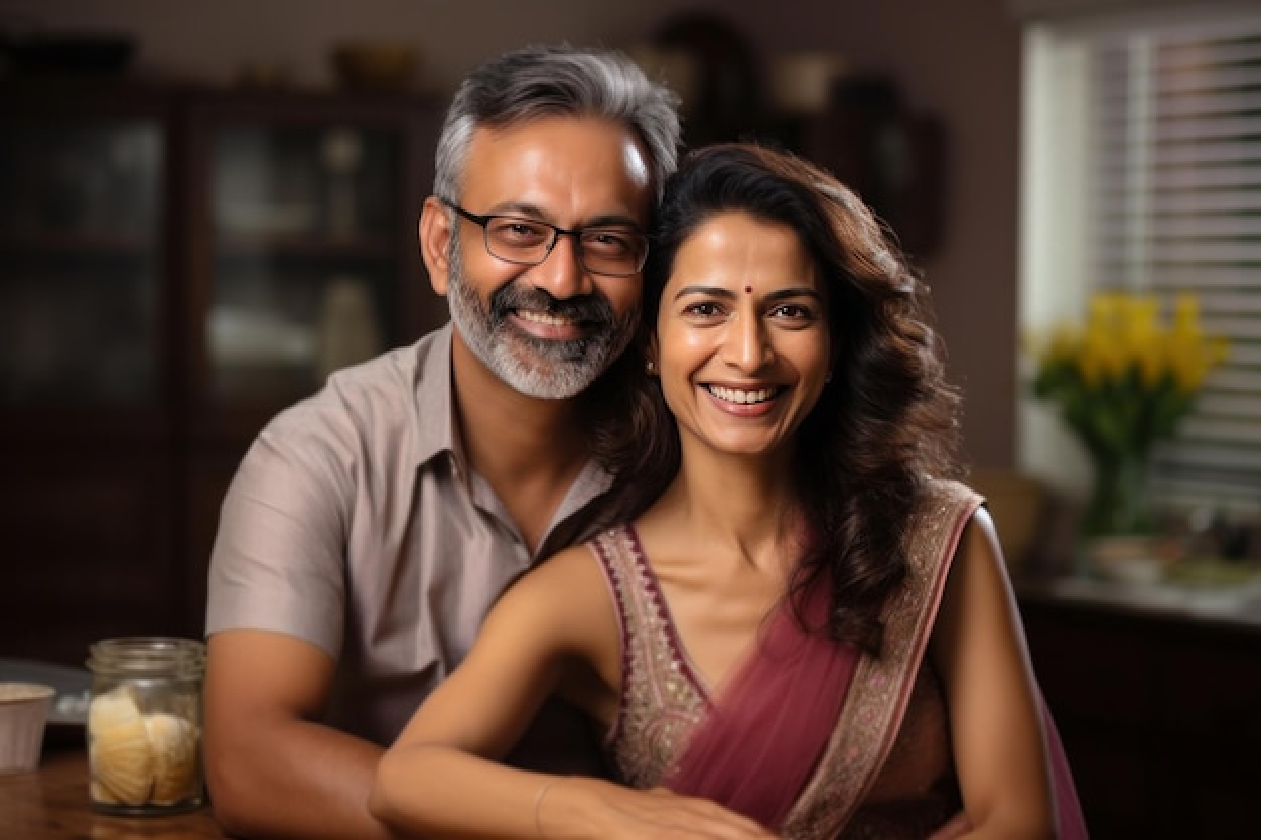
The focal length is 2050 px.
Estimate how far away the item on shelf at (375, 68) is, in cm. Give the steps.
Opposite edges: (330, 62), (421, 65)
Physical span ≈ 23.7 cm
Span in pixels = √((421 - 330)² + (65 - 62)²) = 91 px
Depth = focal length · physical span / span in pixels = 2050 · 23.7 / 91 = 533.9 cm
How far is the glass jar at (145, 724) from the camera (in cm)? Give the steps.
Opposite edges: (146, 636), (143, 813)
Physical span ≈ 18.2 cm
Span in pixels = √((146 - 143)² + (813 - 636)²) = 177 px
Depth = focal length · physical span / span in pixels = 2050 · 18.2 / 177 = 210.8 cm
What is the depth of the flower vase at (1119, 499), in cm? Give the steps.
Opposite edges: (1115, 456), (1115, 533)
Physical span ≈ 17.5 cm
Span in pixels = 533 - 456 = 77 px
Depth = focal length · physical span / span in pixels = 2050 · 17.5 / 77 = 465.9 cm
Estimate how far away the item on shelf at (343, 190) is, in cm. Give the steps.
Opposite edges: (342, 127), (342, 240)
Physical span ≈ 30.2 cm
Span in pixels = 240 - 127 = 113 px
Depth = focal length · physical span / span in pixels = 2050 · 30.2 / 113 = 547.9 cm
